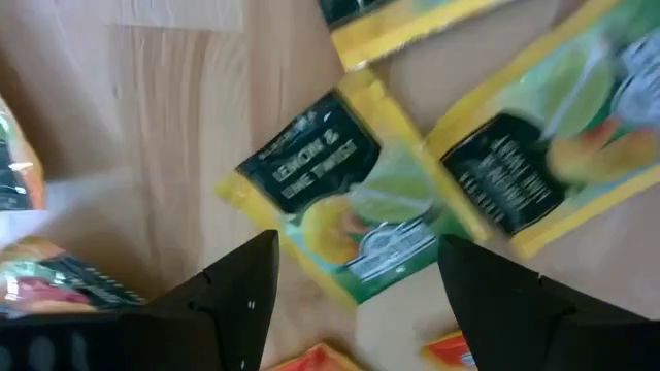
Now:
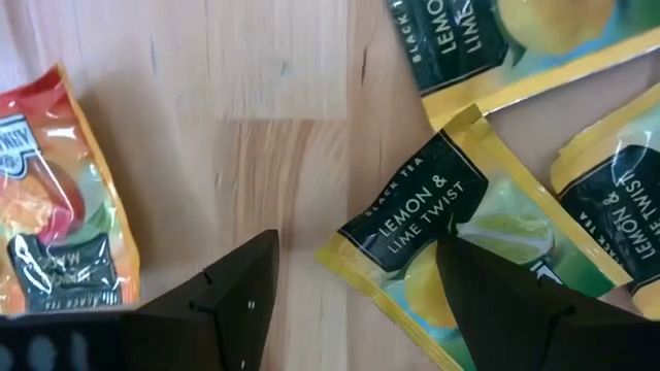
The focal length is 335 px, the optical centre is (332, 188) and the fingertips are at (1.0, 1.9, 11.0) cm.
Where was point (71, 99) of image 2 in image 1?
out of view
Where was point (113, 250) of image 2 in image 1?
[13, 160]
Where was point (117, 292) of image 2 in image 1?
[22, 198]
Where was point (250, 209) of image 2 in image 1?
[153, 122]
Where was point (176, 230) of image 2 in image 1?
[80, 141]
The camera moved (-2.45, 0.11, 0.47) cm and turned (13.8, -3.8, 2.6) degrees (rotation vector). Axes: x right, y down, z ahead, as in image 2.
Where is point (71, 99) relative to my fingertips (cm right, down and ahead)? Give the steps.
Same point in image 1: out of view, so can't triangulate
Depth ≈ 9.5 cm
Right of the camera ≈ -7.5 cm
Down from the camera ≈ -2.6 cm
Offset = (right, down, depth) - fingertips = (-7.5, -2.6, 9.5) - (1.0, 1.9, 11.0) = (-8.5, -4.5, -1.5) cm
Between the fingers? no
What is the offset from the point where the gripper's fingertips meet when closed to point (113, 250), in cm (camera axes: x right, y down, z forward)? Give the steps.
Same point in image 1: (13, 160)
Lens distortion: small
Without the rotation = (13, 160) rotated by (-13.8, 3.8, -2.6) degrees = (50, 254)
Parallax in x = 50 - 113 = -63 px
Pixels from centre = 50 - 332 = -282 px
Depth = (focal length × move right - pixels from centre × move ahead) / parallax = (335 × (-2.45) - (-282) × 0.47) / (-63) = (-820.75 - (-132.54)) / (-63) = -688.21 / (-63) = 10.9 cm
Right of the camera = (x - centre x) × depth / focal length = (113 - 332) × 10.9 / 335 = -7.1 cm
Down from the camera = (y - centre y) × depth / focal length = (250 - 188) × 10.9 / 335 = 2.0 cm
Offset = (right, down, depth) - fingertips = (-7.1, 2.0, 10.9) - (1.0, 1.9, 11.0) = (-8.1, 0.1, -0.1) cm
Between the fingers? no
